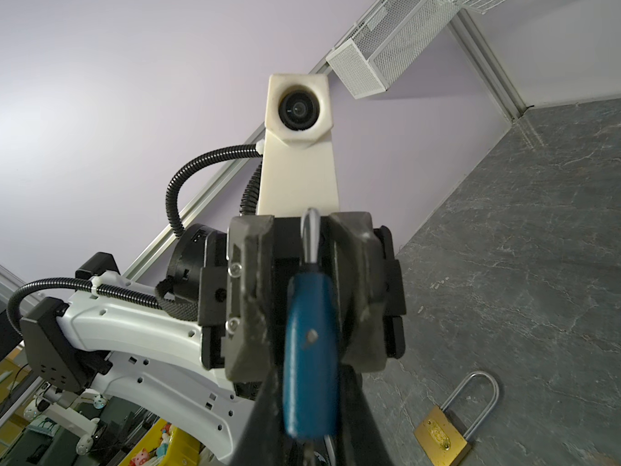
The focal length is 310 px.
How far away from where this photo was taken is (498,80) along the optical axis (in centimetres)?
69.4

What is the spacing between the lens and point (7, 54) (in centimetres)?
52.4

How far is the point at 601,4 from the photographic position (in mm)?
458

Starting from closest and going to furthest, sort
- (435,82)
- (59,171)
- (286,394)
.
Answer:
(286,394)
(59,171)
(435,82)

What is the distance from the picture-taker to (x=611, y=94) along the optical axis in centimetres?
53.7

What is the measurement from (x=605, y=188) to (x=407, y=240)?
1.210 feet

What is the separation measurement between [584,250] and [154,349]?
0.519 metres

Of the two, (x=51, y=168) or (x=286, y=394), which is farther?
(x=51, y=168)

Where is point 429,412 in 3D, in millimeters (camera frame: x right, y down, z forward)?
(155, 217, 420)

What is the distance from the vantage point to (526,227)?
48.7 centimetres

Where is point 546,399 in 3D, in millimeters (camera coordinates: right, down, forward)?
(246, 161, 336)

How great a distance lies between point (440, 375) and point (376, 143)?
0.453 meters

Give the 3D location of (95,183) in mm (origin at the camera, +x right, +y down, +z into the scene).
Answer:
(-428, -94, 602)

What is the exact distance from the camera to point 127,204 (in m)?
0.622

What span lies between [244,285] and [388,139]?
67.6 centimetres

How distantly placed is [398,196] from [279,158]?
61.5cm

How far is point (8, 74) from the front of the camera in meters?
0.531

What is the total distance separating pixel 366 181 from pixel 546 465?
51.5cm

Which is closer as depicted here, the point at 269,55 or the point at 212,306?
the point at 212,306

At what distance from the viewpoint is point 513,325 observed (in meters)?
0.408

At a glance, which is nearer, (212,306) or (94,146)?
(212,306)

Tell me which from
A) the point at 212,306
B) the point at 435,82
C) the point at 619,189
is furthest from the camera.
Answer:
the point at 435,82

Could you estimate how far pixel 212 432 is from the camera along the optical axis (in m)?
0.376
